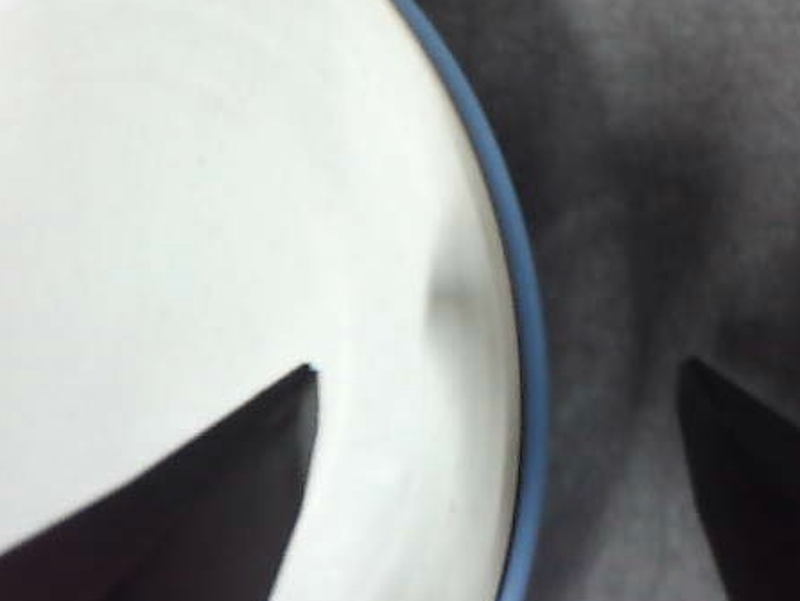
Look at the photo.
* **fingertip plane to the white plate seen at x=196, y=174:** 0.053 m
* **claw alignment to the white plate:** 0.062 m left / 0.016 m up
